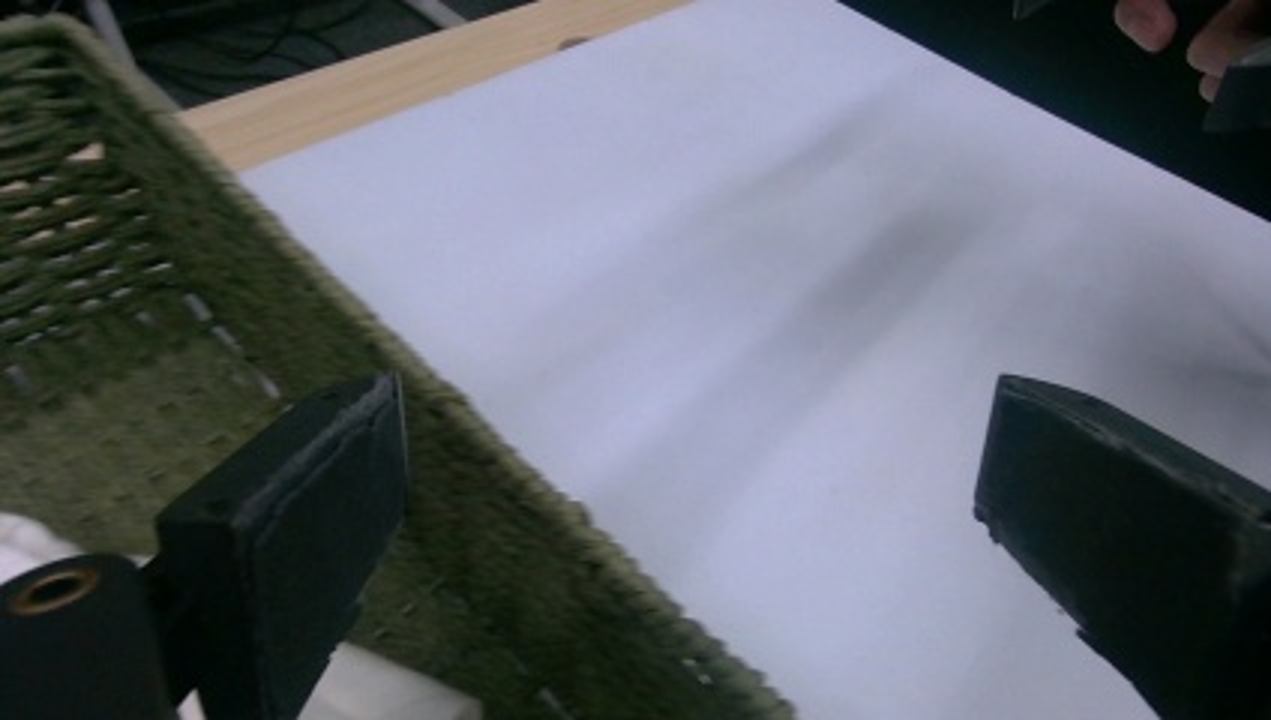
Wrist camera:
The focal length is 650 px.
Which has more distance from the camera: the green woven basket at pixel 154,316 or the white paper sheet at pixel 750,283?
white paper sheet
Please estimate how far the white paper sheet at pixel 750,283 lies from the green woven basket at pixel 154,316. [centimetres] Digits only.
28.2
